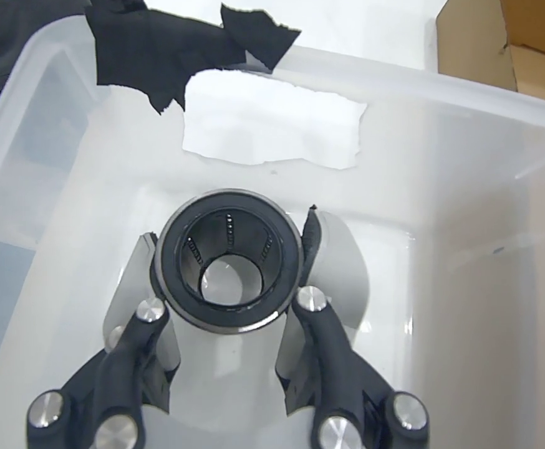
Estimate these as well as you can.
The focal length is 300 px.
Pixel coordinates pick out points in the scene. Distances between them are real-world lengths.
Q1. I'd like to know the distance between point (x=37, y=308) and point (x=95, y=70).
A1. around 12.7 centimetres

Q2. Depth of point (x=45, y=2) from the viewer?
A2. around 31.2 centimetres

Q3. Point (x=95, y=70) or point (x=534, y=68): which one is farther away from the camera?
A3. point (x=534, y=68)

Q4. Is point (x=386, y=118) farther from the camera than point (x=472, y=297), or is it the other way around?
A4. point (x=472, y=297)

Q5. Relative to the camera, is point (x=37, y=308) nearer than point (x=412, y=76)? (yes/no)
A5. no

